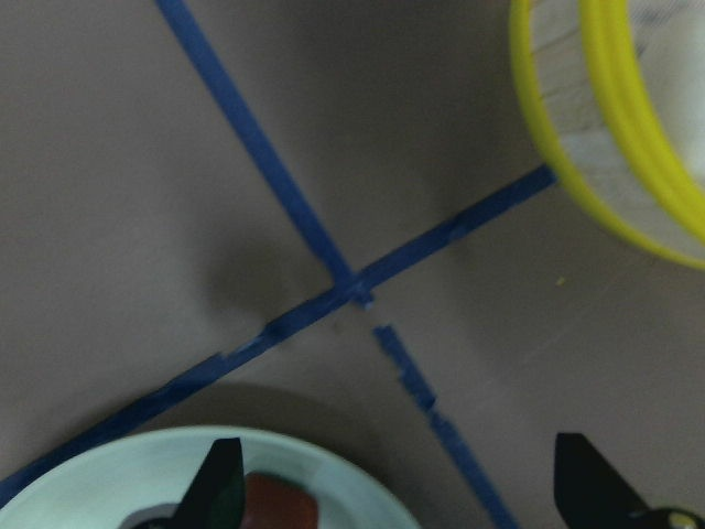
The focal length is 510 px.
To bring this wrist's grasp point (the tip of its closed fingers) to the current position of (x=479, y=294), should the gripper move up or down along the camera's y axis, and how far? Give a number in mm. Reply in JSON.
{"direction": "up", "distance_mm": 45}

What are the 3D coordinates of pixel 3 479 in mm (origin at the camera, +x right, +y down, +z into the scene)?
(-146, 89, 211)

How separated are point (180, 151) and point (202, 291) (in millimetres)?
57

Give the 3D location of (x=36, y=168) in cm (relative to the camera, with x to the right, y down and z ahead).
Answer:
(-12.3, -3.8, 19.6)

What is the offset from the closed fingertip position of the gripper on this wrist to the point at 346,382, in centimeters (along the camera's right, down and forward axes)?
(-1.6, -0.6, 6.6)

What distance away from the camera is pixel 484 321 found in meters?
0.232

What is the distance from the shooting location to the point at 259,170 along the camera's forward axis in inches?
8.20

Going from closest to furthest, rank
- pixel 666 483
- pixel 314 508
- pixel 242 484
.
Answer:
1. pixel 242 484
2. pixel 314 508
3. pixel 666 483

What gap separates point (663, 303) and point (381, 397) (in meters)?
0.143

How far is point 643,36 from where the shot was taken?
204 millimetres

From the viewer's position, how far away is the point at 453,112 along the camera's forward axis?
0.218 meters

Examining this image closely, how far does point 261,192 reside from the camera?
210mm

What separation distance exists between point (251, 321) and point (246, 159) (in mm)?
67

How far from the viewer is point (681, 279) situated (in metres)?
0.244

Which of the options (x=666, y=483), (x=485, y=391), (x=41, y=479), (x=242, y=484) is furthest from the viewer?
(x=666, y=483)

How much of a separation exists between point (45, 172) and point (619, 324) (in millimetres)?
257

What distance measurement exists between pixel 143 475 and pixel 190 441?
2.9 cm

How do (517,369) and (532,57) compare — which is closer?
(532,57)

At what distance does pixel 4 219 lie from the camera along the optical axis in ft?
0.646

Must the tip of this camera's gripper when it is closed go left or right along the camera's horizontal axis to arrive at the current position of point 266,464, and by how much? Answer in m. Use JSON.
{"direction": "left", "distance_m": 0.050}

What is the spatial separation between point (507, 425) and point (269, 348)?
4.62 inches

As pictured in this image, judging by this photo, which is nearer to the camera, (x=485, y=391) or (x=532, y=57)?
(x=532, y=57)

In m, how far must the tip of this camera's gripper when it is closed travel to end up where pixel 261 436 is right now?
0.067

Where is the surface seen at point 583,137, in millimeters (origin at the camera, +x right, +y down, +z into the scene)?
(86, -49, 192)

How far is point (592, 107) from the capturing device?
179mm

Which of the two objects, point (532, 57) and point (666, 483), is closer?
point (532, 57)

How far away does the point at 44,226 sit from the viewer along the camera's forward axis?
19.9 cm
